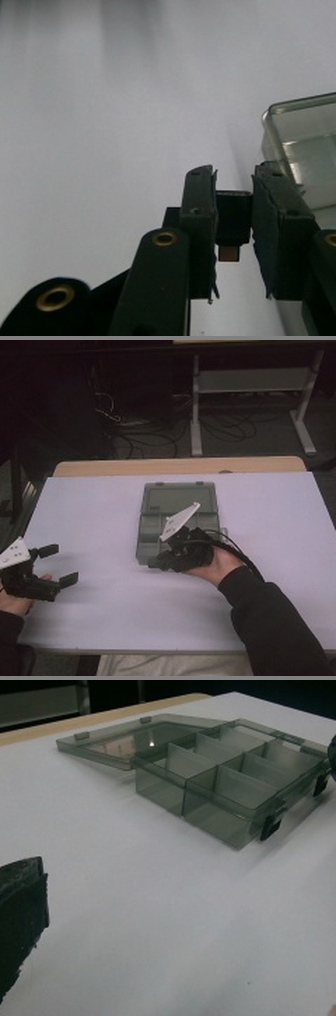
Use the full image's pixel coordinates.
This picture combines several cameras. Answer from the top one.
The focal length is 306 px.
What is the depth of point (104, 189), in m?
0.193
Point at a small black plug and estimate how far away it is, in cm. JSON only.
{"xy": [232, 231], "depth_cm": 9.2}
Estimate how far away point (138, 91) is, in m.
0.227
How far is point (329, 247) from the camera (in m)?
0.063
